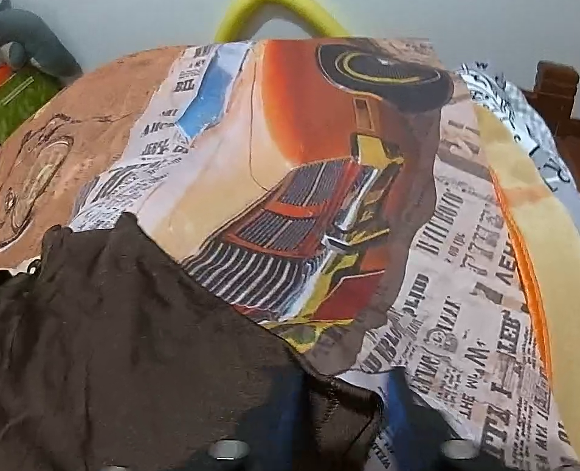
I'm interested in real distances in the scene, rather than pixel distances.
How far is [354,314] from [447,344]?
0.04 m

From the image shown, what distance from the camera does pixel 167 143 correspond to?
0.34m

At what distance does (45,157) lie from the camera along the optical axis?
437mm

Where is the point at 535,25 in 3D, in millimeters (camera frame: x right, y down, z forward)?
(717, -694, 848)

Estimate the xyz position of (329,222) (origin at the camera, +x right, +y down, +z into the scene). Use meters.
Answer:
(0.025, -0.008, 0.244)

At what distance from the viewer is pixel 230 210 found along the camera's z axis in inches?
9.72

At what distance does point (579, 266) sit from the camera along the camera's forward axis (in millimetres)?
183

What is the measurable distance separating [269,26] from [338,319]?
120.6cm

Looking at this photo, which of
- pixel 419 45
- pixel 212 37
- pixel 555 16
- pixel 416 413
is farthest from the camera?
pixel 212 37

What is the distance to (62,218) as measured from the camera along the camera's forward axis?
316 mm

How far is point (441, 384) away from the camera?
11.6 cm

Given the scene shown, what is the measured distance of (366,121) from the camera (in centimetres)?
31.3

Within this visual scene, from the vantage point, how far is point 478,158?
0.899 feet

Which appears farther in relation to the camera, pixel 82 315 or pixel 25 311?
pixel 25 311

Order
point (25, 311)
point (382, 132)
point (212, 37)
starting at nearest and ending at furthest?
point (25, 311) → point (382, 132) → point (212, 37)

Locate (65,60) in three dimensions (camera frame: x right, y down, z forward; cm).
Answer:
(-93.1, -74.5, 122.2)

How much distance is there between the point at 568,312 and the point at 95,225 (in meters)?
0.29

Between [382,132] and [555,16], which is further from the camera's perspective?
[555,16]

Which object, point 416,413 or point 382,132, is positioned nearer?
point 416,413

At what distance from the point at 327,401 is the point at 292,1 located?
1194mm

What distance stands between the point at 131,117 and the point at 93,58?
3.950ft

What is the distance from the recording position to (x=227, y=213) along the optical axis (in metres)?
0.24

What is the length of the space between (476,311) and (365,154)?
6.18 inches
